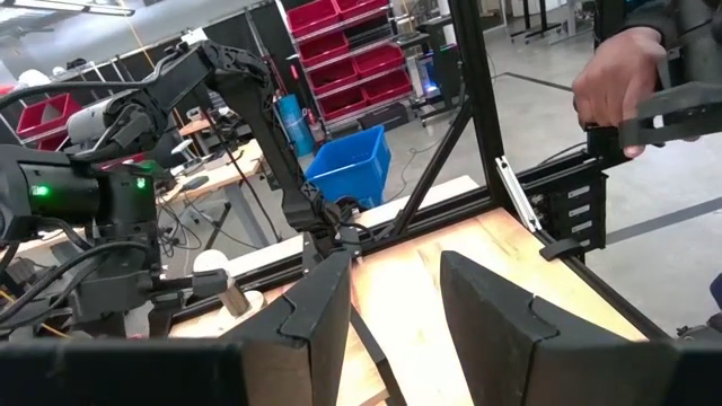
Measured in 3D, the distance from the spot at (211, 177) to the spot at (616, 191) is 225 centimeters.
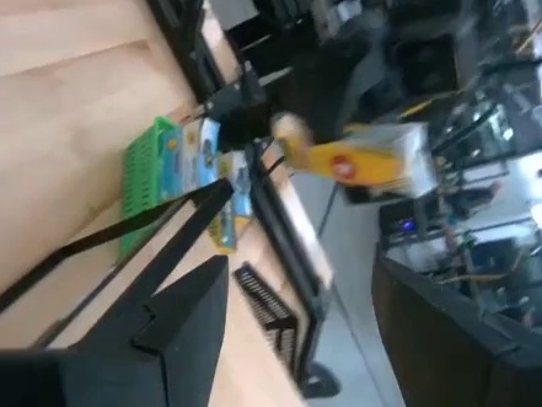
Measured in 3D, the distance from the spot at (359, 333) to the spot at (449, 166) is 229 centimeters.
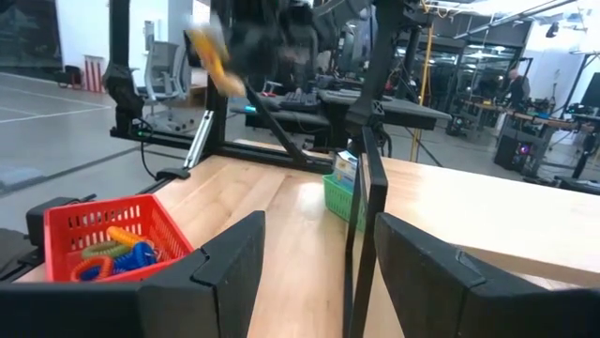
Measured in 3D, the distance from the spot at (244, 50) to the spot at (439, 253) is 35 centimeters.
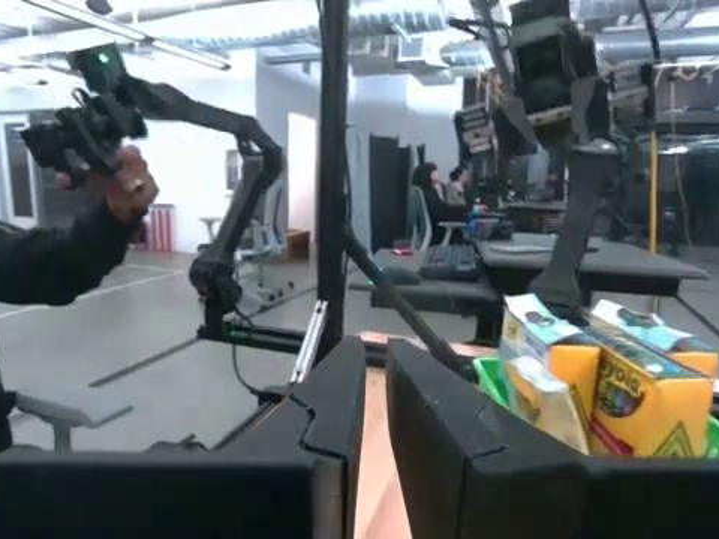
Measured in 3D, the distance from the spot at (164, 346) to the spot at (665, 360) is 325 centimeters.
